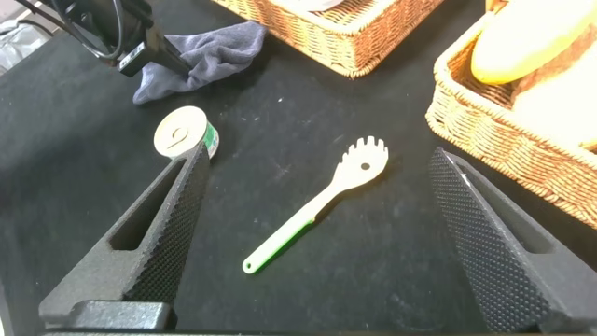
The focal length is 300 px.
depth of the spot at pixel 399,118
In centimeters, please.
about 31.3 cm

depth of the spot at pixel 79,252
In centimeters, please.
about 34.2 cm

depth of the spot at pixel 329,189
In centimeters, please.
about 29.2 cm

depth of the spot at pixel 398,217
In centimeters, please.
about 26.9 cm

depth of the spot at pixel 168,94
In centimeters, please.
about 42.1 cm

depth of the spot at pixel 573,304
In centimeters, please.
about 6.4 cm

